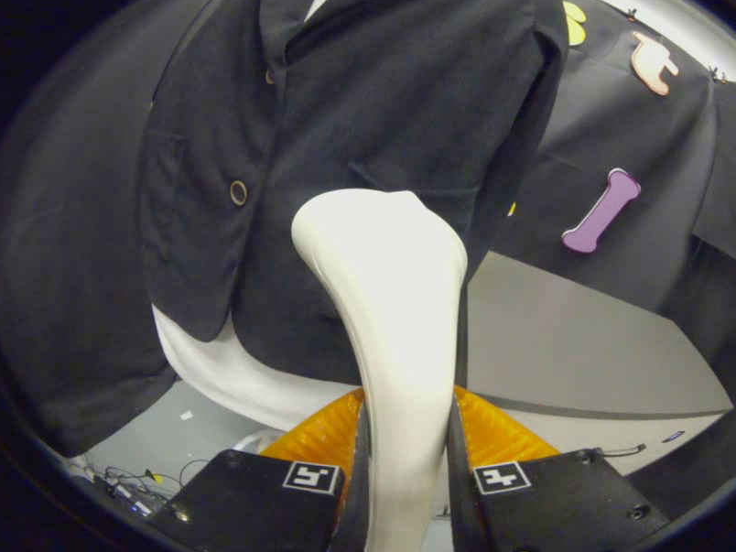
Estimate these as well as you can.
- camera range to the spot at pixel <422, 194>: 19.9 cm.
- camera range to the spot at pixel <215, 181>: 23.1 cm.
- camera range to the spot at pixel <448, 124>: 18.1 cm.
